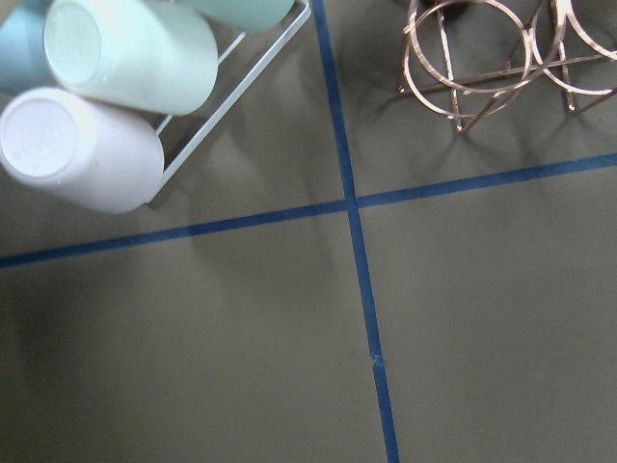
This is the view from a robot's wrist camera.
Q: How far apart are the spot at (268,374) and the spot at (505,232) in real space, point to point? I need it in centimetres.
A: 23.6cm
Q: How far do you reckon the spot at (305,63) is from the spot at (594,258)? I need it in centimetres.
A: 28.8cm
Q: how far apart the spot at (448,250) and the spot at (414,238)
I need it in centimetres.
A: 3.0cm
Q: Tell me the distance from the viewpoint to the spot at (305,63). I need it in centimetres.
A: 39.0cm
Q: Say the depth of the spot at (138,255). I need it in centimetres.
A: 41.3cm
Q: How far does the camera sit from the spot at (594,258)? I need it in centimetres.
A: 35.9cm
